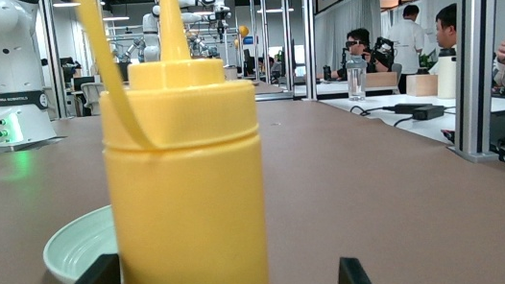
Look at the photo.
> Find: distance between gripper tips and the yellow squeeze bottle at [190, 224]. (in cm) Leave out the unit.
4.7
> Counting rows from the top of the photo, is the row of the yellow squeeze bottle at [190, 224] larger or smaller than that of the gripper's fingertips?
smaller
